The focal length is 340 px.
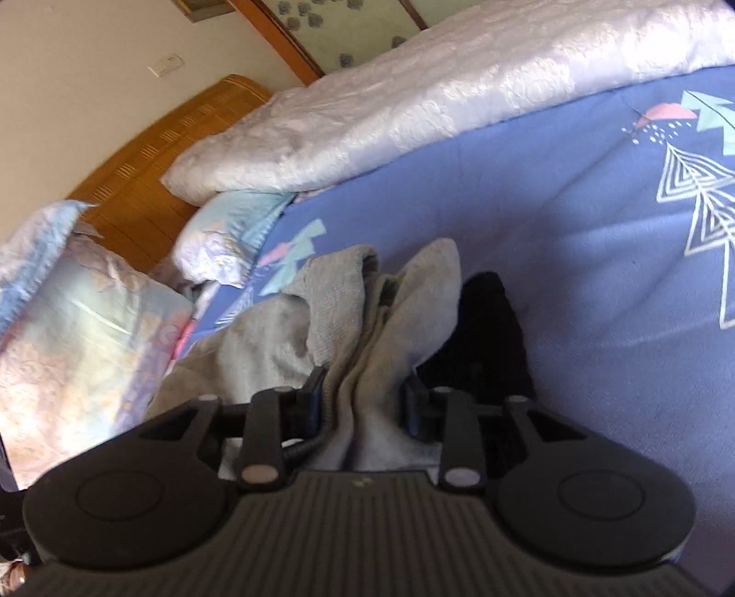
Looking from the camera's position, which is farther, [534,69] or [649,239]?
[534,69]

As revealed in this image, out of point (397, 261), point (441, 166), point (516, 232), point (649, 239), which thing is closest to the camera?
point (649, 239)

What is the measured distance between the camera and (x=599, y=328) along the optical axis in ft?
0.58

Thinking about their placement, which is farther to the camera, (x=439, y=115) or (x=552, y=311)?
(x=439, y=115)

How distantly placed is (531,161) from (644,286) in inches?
8.11

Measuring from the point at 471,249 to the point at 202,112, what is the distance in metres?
1.28

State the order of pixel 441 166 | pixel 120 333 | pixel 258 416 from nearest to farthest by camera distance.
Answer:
pixel 258 416
pixel 441 166
pixel 120 333

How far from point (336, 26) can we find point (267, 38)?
0.41 meters

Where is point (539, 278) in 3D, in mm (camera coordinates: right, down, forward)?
(130, -14, 230)

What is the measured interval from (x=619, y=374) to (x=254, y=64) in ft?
6.38

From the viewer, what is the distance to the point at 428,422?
0.09 m

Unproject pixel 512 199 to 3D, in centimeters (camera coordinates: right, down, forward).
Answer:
(14.5, -9.4, 30.1)

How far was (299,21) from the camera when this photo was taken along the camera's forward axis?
1447mm

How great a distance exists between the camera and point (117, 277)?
0.54 metres

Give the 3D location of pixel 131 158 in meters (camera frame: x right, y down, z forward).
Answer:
(-0.764, -0.460, 0.883)

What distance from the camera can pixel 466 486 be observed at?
0.177 feet

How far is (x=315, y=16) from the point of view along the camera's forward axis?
1408 millimetres

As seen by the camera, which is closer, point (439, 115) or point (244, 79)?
point (439, 115)

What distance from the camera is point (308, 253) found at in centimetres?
50.2

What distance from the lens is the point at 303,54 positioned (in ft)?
5.27

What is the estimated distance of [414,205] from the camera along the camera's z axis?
40.8cm

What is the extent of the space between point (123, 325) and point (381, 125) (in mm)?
580

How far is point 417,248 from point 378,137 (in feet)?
0.99
